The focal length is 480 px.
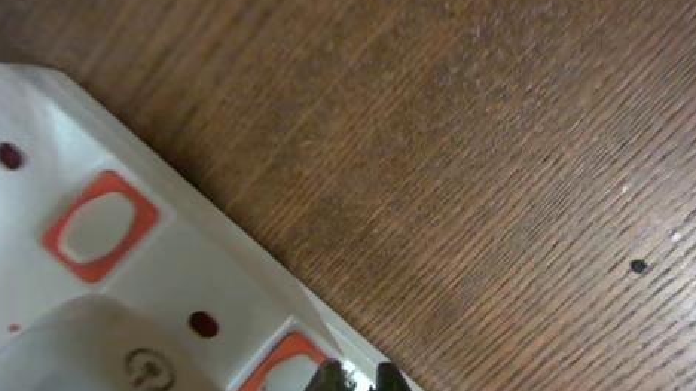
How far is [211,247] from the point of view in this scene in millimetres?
109

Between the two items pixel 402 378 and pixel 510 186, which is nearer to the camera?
pixel 402 378

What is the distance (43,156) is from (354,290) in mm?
79

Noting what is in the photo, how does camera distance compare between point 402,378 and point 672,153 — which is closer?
point 402,378

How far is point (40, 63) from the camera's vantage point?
129 millimetres

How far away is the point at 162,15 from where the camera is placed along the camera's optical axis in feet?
0.41

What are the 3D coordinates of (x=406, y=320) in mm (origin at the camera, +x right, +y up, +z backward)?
(16, -33, -128)

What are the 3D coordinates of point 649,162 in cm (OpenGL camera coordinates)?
(7.4, 0.8, -11.5)

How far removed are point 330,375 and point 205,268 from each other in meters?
0.04

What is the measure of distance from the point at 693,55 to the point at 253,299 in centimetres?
11.7

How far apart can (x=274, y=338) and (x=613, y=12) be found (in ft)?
0.36

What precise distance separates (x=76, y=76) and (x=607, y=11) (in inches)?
5.24

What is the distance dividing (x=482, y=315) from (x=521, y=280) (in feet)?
0.04

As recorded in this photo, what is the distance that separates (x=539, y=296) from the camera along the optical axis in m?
0.12

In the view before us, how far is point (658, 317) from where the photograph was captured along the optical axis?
120mm

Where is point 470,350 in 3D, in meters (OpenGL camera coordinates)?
(0.033, -0.041, -0.127)

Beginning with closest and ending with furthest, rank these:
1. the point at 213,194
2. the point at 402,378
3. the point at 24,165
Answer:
1. the point at 402,378
2. the point at 24,165
3. the point at 213,194

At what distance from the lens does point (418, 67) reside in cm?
11.8

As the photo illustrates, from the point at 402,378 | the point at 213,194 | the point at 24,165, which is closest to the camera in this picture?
the point at 402,378

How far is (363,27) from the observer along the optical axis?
0.12 metres

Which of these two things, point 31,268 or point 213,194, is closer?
point 31,268

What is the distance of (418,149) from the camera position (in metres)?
0.12

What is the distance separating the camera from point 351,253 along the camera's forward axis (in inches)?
5.00
